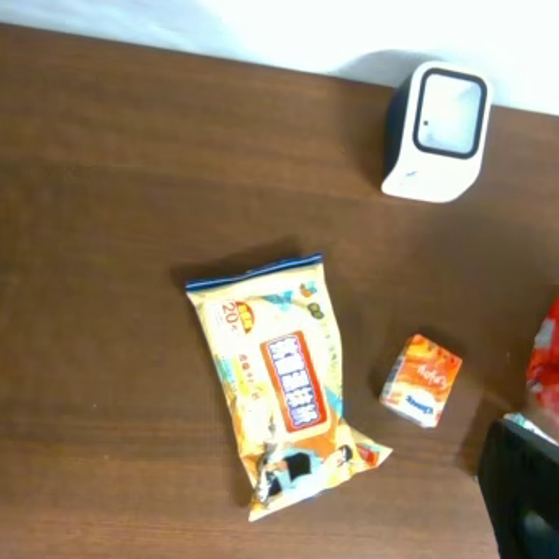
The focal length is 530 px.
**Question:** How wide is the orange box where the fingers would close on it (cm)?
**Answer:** 5.9

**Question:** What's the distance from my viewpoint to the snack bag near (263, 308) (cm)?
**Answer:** 49.9

